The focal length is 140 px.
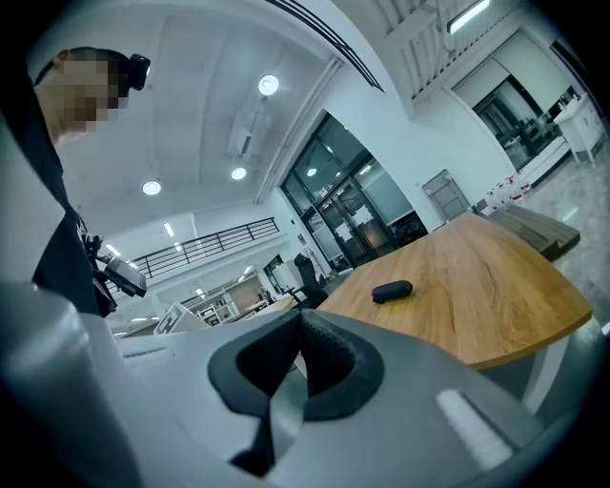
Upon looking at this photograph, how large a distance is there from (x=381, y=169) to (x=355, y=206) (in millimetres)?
1205

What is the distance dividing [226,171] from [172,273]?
12.408 ft

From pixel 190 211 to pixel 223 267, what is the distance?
2.465 meters

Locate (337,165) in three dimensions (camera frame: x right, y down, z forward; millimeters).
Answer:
(1027, -2132, 3884)

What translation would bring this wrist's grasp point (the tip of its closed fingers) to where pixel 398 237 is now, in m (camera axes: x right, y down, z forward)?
(2.176, -0.069, 2.800)

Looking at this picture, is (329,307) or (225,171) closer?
(329,307)

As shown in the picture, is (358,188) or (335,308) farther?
(358,188)

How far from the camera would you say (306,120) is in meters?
3.588

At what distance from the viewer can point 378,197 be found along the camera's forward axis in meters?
3.396

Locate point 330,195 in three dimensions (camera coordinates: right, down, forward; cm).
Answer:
(86.0, -132.9, 435.1)

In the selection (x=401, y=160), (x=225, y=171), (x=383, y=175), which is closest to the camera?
(x=401, y=160)

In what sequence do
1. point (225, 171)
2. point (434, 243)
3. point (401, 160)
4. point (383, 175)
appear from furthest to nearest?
point (225, 171) → point (383, 175) → point (401, 160) → point (434, 243)

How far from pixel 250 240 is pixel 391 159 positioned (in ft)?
16.003

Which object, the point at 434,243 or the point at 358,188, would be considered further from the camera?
the point at 358,188

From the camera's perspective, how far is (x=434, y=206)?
2.242 meters

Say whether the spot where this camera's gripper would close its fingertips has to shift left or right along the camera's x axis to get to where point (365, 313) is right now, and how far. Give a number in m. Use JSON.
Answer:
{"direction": "right", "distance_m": 0.245}

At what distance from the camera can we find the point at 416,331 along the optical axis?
25.2 cm

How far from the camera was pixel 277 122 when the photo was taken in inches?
147.37

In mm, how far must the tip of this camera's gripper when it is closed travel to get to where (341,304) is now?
701

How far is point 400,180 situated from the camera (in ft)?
8.610

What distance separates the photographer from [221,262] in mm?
4184

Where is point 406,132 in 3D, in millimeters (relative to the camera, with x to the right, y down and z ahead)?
(2087, -2142, 2131)

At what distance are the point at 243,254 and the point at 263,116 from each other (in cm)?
434.5

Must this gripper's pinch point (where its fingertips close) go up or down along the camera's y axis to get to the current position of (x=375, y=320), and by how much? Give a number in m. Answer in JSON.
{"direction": "down", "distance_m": 0.215}

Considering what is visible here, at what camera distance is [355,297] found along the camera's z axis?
0.679m

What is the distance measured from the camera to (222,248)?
4.408 meters

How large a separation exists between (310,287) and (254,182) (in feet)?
17.568
